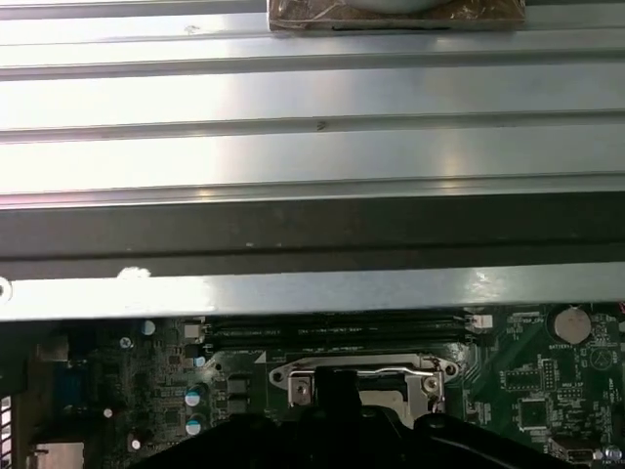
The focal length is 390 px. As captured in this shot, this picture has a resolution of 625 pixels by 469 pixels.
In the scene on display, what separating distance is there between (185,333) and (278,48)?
0.180m

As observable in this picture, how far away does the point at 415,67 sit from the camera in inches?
9.62

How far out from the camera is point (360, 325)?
210mm

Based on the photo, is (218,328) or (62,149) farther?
(62,149)

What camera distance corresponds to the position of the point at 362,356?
20.9 cm

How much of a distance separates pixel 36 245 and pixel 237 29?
225 mm

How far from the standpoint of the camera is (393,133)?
9.58 inches

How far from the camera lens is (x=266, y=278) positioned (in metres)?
0.064

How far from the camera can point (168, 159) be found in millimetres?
241

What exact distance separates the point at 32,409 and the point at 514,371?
246mm

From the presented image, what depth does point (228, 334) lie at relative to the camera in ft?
0.685

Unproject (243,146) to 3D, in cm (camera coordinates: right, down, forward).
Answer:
(-4.2, -5.8, 24.3)

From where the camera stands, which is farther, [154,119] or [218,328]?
[154,119]

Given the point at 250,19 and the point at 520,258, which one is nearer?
the point at 520,258

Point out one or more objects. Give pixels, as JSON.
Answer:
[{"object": "cpu cover", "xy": [363, 375]}]

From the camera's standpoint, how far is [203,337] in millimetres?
201

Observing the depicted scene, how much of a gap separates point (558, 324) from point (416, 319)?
0.076 metres

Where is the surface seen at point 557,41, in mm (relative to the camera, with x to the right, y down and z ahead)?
(158, -126, 245)
